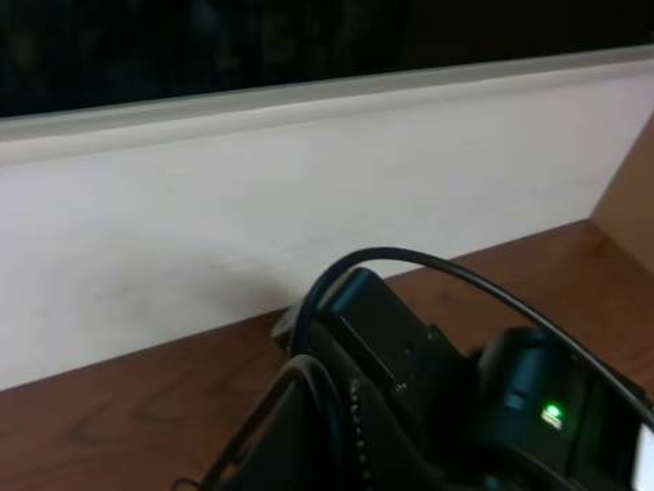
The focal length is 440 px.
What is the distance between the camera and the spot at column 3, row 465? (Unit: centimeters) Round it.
56 centimetres or so.

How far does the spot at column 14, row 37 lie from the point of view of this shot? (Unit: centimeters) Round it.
44 centimetres from the camera.

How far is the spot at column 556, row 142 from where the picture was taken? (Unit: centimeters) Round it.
Depth: 77 centimetres.

